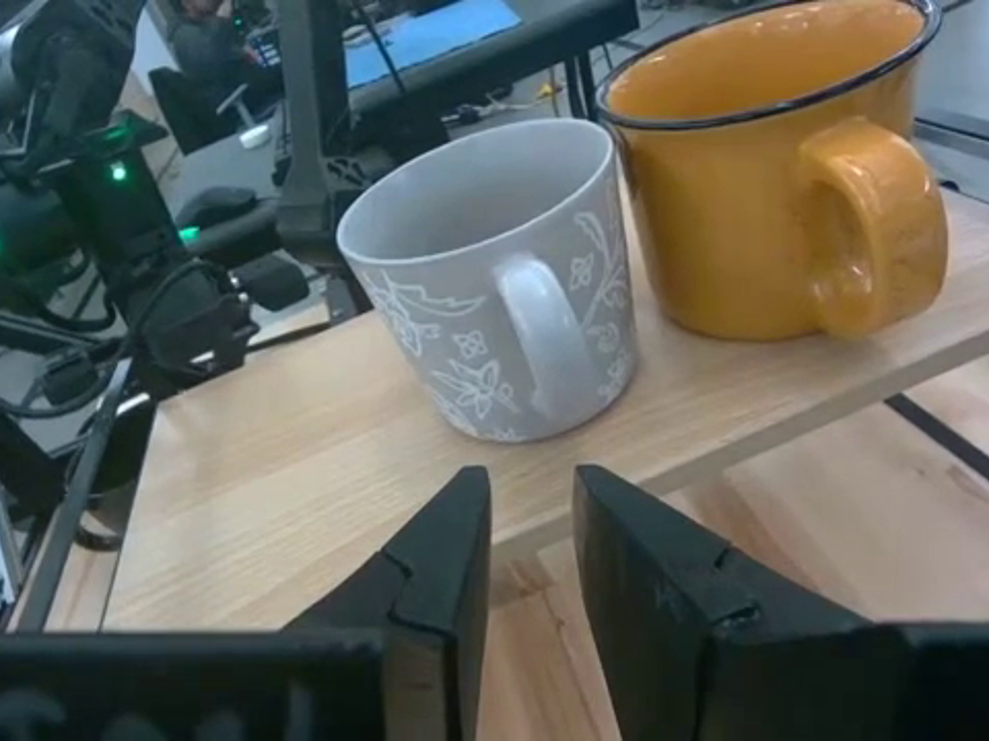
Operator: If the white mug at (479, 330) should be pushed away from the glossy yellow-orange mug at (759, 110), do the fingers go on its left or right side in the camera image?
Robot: right
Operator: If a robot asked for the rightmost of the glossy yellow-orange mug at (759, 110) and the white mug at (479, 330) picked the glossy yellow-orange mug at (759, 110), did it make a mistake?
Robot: no
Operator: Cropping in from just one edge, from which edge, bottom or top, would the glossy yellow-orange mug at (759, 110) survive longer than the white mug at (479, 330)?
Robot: bottom
